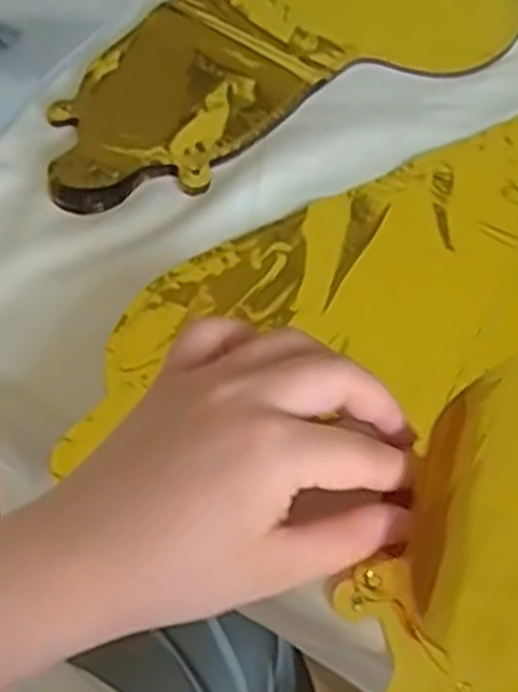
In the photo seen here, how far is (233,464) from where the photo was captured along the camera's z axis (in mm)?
285

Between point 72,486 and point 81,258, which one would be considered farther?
point 81,258

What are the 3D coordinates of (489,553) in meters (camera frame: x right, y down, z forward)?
(0.085, 0.077, 0.318)

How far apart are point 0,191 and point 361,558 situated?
26.6 cm

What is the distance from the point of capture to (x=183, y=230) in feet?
1.398

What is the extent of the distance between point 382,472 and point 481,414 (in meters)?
0.057

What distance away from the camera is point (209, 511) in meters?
0.289

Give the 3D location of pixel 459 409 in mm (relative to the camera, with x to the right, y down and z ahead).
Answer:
(80, 25, 344)

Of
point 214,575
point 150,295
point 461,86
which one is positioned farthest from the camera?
point 461,86

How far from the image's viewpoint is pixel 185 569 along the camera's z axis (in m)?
0.293

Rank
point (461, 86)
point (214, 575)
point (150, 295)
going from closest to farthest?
point (214, 575)
point (150, 295)
point (461, 86)

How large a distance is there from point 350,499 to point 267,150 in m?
0.207

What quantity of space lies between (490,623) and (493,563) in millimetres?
21

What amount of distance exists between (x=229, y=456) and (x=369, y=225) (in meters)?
0.165

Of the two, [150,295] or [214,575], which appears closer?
[214,575]

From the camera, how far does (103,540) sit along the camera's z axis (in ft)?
0.962

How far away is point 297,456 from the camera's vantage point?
0.291 metres

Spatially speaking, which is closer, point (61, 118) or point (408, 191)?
point (408, 191)

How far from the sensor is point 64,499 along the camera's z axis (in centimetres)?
30.8

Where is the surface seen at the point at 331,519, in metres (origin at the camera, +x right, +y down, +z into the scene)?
(0.026, 0.062, 0.310)

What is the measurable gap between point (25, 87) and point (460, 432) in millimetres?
310

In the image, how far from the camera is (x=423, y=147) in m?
0.439

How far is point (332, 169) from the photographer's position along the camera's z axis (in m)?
0.436
